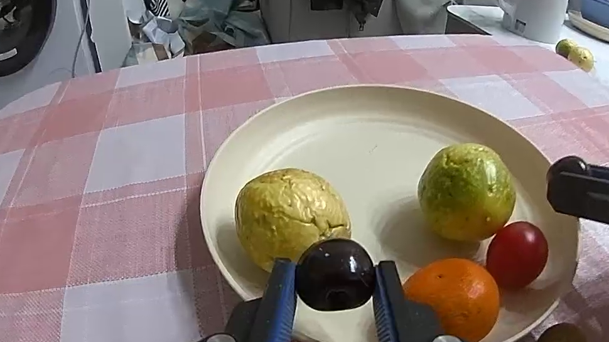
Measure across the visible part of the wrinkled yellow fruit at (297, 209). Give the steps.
Real size ≈ 5.5 cm
Endpoints: (237, 236), (336, 192)
Apparent size = sqrt((336 - 237)^2 + (236 - 192)^2) = 108 px
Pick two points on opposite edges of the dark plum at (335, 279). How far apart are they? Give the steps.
Real size ≈ 2.3 cm
Endpoints: (335, 238), (335, 310)
Apparent size = 310 - 238 = 72 px
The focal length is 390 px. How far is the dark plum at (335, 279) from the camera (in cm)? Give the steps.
Depth = focal length * real size / apparent size = 390 * 2.3 / 72 = 12.5 cm
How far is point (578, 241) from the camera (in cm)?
18.9
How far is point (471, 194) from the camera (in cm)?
19.6
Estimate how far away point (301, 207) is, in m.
0.181
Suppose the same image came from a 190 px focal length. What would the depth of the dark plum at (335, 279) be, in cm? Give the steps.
Depth = focal length * real size / apparent size = 190 * 2.3 / 72 = 6.1 cm
